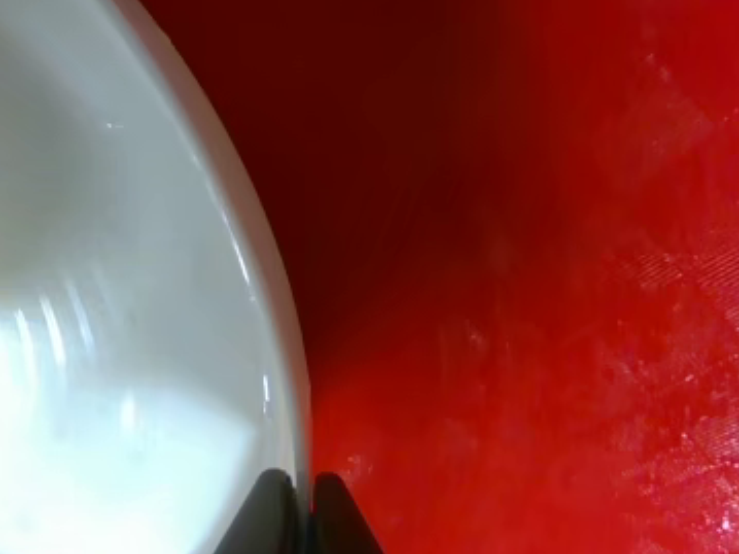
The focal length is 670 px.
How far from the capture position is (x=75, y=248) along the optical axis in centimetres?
11.2

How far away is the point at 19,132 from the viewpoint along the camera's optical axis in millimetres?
107

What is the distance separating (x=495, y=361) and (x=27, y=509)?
0.111 metres

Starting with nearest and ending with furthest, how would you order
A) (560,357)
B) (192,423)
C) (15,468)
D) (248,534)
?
(248,534), (560,357), (192,423), (15,468)

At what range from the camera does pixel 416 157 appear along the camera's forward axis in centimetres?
9.1

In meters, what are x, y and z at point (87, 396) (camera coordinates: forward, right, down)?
(0.125, -0.055, 0.023)

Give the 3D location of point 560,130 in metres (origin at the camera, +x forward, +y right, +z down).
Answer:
(0.084, 0.023, -0.018)

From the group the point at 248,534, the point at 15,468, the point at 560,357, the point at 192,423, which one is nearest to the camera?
the point at 248,534

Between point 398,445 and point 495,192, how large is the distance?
0.045 metres

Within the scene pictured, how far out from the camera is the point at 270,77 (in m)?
0.092

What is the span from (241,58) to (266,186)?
0.019 m

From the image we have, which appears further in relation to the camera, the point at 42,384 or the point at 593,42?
the point at 42,384

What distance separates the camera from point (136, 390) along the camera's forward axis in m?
0.120

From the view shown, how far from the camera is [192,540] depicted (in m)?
0.131

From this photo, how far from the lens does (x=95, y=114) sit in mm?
101

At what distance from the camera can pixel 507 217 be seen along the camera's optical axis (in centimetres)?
9.0

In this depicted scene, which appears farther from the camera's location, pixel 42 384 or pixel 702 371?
pixel 42 384

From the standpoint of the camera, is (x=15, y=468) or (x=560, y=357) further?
(x=15, y=468)

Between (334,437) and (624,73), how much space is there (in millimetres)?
70

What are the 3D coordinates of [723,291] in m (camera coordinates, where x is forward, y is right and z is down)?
(0.086, 0.043, 0.002)

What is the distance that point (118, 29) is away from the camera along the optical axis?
3.73 inches
